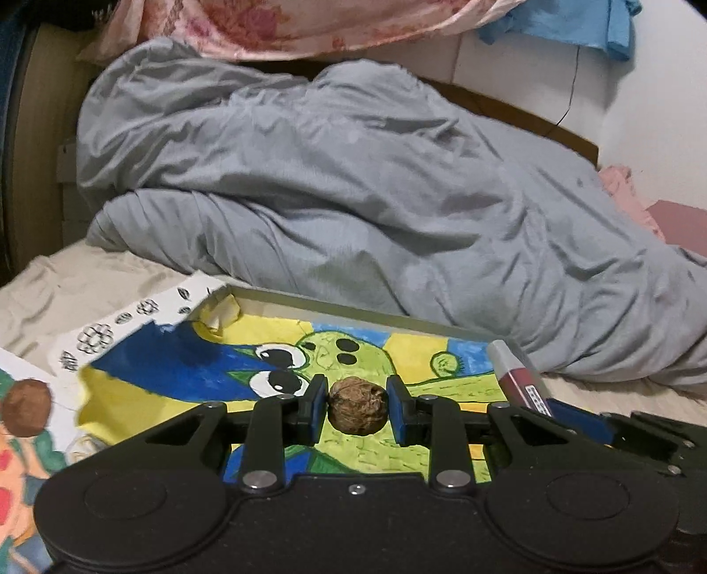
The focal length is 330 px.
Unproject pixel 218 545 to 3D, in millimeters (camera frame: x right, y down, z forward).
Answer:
(-23, 39, 40)

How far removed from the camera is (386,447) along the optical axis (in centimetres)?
23.6

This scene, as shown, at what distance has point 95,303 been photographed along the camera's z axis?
0.311m

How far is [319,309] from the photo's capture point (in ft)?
1.219

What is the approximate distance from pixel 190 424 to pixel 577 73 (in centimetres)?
160.5

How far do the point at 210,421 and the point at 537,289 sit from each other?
1.270 feet

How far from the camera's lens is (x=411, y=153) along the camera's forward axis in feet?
1.388

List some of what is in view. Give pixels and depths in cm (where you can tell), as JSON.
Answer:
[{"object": "marker", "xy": [517, 375]}, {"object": "brown walnut", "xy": [358, 407], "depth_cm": 12.9}, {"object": "rumpled grey duvet", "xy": [354, 199], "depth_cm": 39.6}, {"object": "shallow grey tray", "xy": [354, 309], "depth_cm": 37.0}]

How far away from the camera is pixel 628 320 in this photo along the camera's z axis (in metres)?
0.318

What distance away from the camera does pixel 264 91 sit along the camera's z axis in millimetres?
542

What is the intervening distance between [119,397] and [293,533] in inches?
7.32

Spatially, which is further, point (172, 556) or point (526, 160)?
point (526, 160)

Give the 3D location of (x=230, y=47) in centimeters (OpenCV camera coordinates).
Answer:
(-39.8, -80.6, 74.2)

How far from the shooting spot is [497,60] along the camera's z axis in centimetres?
92.5

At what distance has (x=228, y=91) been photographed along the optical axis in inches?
21.10

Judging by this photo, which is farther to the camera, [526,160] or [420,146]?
[526,160]

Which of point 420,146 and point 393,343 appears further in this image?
point 420,146

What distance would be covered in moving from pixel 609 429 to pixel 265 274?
378mm
